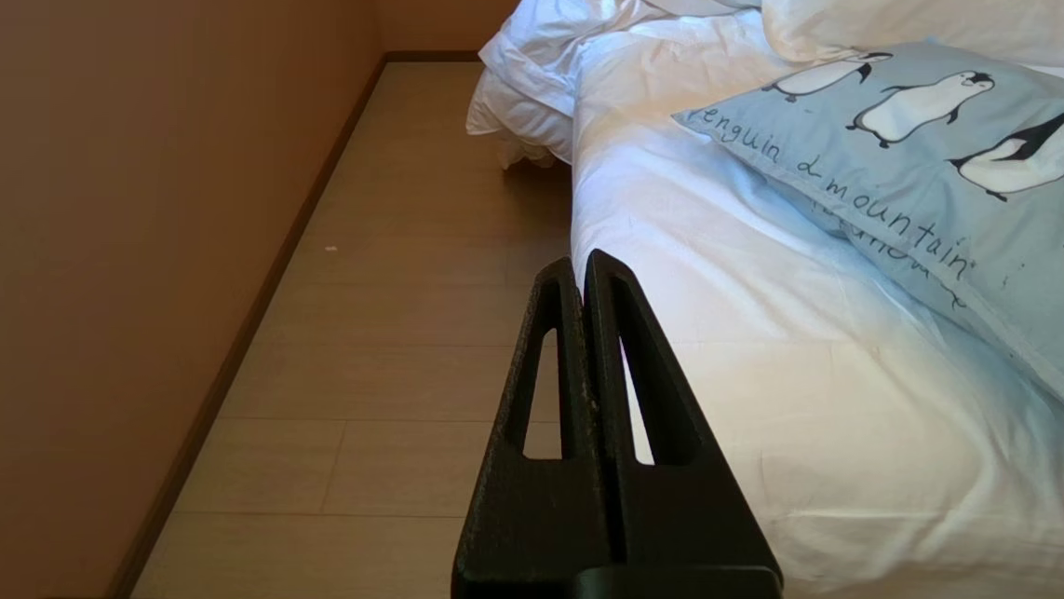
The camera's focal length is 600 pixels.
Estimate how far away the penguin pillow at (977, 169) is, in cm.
54.8
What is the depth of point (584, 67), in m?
1.10
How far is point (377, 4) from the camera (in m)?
2.46
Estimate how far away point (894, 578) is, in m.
0.46
